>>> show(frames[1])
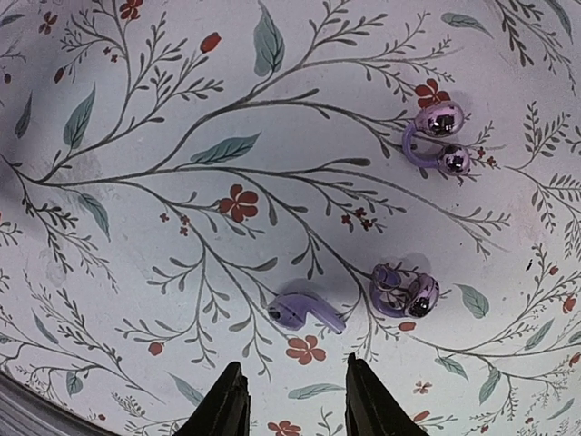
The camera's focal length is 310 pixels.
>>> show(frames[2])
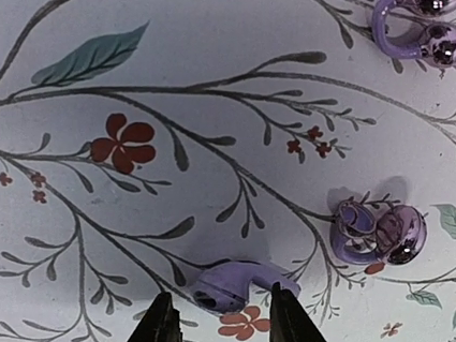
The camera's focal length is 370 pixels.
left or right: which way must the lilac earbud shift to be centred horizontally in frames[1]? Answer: left
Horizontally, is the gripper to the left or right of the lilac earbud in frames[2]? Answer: left
